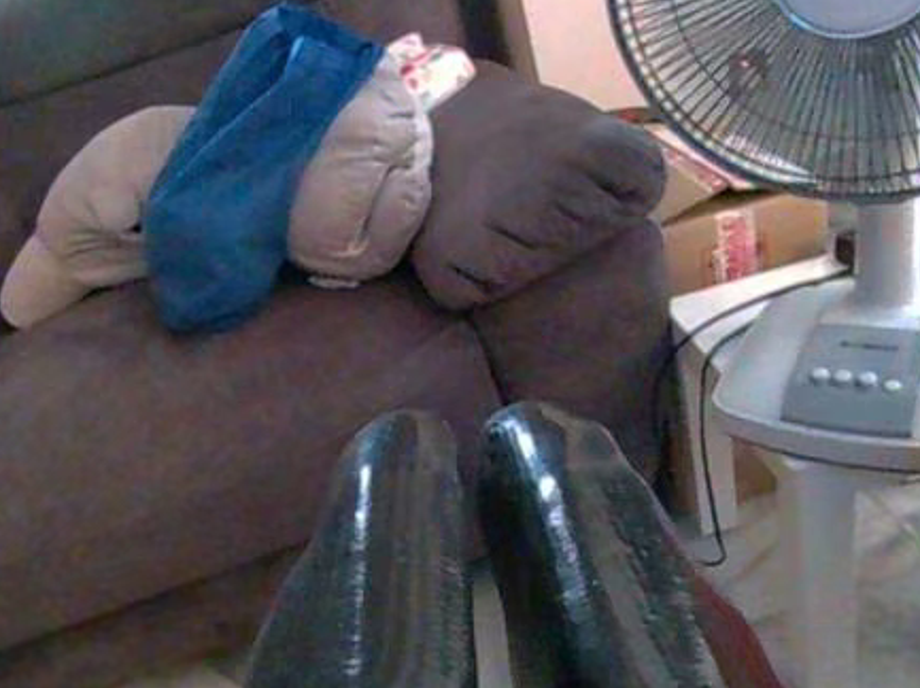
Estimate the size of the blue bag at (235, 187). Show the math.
Physical size ≈ 41.2 cm
Edge pixels: (170, 327), (316, 16)
Size in the image = √((316 − 170)² + (327 − 16)²) = 344 px
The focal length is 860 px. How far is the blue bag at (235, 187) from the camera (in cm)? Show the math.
Distance from the camera = focal length × physical size / size in the image = 860 × 41.2 / 344 = 103.0 cm
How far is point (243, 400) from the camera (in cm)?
93.0
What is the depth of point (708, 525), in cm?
110.8
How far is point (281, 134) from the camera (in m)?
0.941
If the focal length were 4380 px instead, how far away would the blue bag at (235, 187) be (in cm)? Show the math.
Distance from the camera = focal length × physical size / size in the image = 4380 × 41.2 / 344 = 524.6 cm
